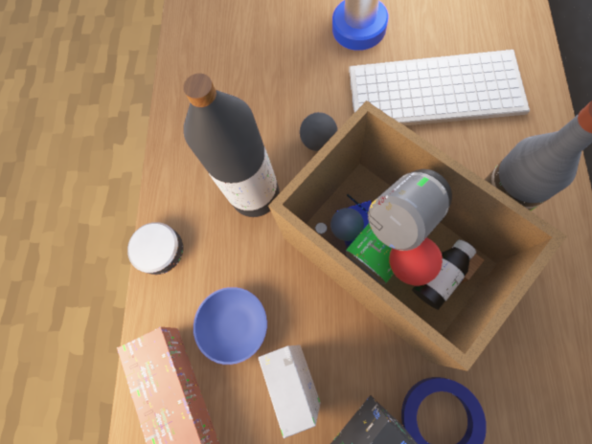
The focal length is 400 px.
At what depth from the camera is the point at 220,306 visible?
64.1cm

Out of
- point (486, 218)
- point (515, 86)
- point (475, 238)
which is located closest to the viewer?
point (486, 218)

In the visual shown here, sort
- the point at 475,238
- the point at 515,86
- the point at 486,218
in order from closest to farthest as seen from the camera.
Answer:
1. the point at 486,218
2. the point at 475,238
3. the point at 515,86

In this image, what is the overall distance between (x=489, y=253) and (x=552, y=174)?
199 millimetres

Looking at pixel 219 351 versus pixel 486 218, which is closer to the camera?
pixel 486 218

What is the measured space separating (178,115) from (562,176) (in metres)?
0.634

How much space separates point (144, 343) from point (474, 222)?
1.670 feet

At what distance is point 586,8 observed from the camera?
792 millimetres

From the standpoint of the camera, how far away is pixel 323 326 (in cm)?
62.6

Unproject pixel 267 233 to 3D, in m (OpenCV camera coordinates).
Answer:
(-0.048, 0.019, 0.678)

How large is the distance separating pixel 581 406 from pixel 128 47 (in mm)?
2061

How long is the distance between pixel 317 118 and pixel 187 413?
0.487 meters

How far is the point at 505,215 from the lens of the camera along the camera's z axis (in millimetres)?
502

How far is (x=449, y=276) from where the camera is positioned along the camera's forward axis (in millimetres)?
547

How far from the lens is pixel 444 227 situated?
2.136 ft

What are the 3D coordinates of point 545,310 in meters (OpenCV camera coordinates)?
(0.380, 0.135, 0.603)

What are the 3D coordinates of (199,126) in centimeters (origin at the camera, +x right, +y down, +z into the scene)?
(-10.7, -10.6, 43.9)

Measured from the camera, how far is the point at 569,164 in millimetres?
433

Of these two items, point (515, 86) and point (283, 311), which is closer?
point (283, 311)

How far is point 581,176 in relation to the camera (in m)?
0.658

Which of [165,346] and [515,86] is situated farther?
[515,86]

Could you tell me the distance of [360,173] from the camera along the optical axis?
0.691 meters

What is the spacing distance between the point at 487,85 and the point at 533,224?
1.118ft
